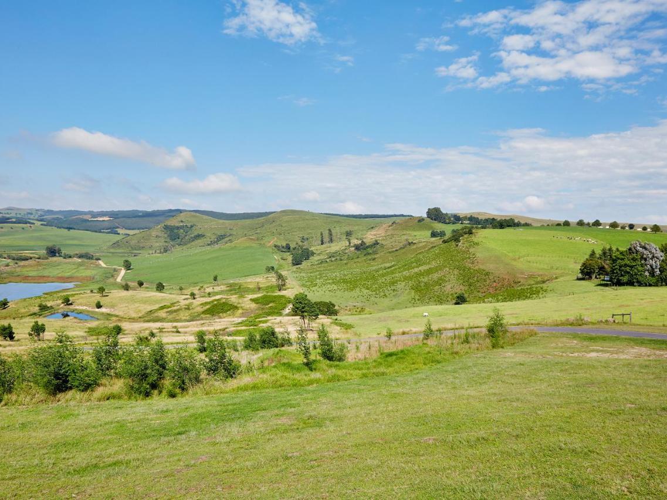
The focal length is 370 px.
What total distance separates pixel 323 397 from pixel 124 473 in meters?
10.8

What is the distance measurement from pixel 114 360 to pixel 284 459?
63.1ft

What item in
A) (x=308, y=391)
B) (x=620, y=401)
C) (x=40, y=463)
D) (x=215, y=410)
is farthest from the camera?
(x=308, y=391)

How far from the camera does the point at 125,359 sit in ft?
83.3

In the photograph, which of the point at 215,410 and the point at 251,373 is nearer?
the point at 215,410

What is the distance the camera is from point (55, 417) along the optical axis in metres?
18.0

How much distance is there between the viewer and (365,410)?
17875mm

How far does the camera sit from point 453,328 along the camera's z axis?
49.4 m

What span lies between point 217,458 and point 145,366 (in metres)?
13.9

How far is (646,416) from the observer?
1378cm

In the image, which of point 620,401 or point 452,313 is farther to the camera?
point 452,313

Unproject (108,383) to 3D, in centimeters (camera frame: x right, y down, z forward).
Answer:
(-1453, 867, 2421)

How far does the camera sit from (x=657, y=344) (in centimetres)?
2976

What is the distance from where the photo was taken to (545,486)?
973 cm

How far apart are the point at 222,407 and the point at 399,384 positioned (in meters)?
10.5

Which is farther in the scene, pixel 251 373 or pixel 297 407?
pixel 251 373

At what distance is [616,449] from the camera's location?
11.4 meters

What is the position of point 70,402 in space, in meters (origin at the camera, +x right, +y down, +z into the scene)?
(-14.64, 8.55, 20.88)

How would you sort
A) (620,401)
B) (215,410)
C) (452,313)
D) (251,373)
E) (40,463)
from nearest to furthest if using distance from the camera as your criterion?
(40,463), (620,401), (215,410), (251,373), (452,313)

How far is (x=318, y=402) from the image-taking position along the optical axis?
1987 centimetres

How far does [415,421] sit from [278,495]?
740cm

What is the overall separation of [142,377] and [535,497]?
2298cm

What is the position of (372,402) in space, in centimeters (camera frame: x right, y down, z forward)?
(200, 791, 1912)
